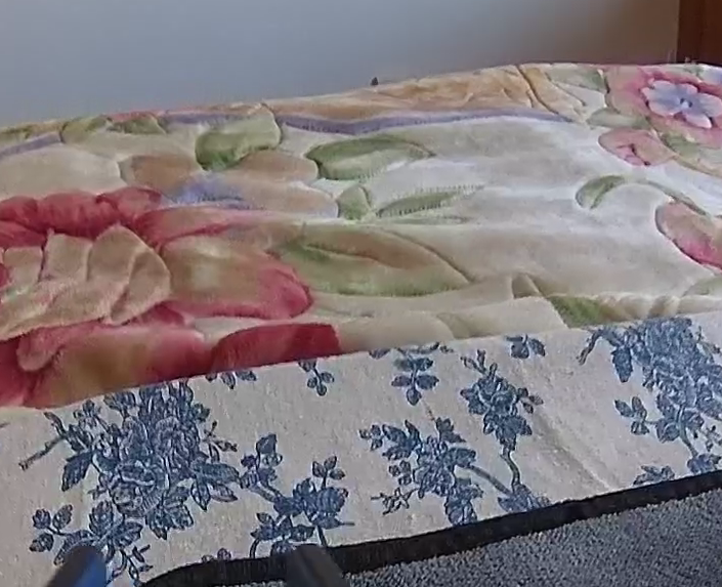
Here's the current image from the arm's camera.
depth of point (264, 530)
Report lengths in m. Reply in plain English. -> Relative to the camera, point (264, 530) sits at a depth of 0.231 m.
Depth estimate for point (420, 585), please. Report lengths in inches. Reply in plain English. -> Point (420, 585) appears at a camera distance of 7.9 in.
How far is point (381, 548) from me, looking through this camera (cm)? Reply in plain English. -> Point (381, 548) is at a depth of 21.8 cm.
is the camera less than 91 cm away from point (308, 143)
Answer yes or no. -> Yes.
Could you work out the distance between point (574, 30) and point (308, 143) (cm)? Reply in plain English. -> Point (308, 143) lies at a distance from point (574, 30) of about 116.7 cm.
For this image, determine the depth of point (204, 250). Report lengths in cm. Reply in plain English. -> Point (204, 250) appears at a camera distance of 45.6 cm.
